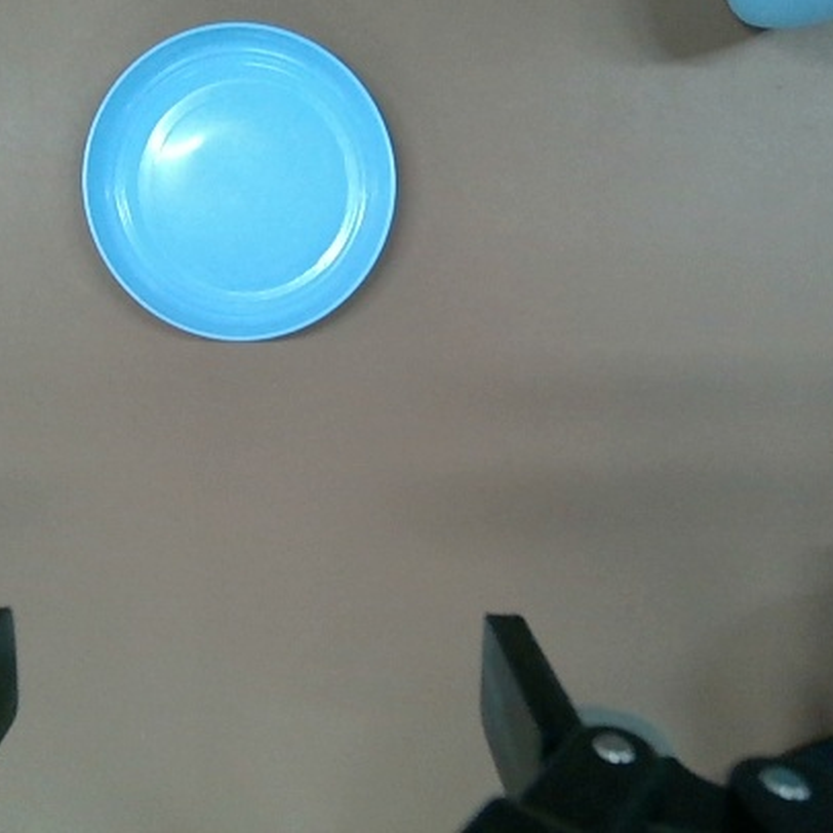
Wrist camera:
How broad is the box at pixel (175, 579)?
Box not visible.
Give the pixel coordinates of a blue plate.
(243, 181)
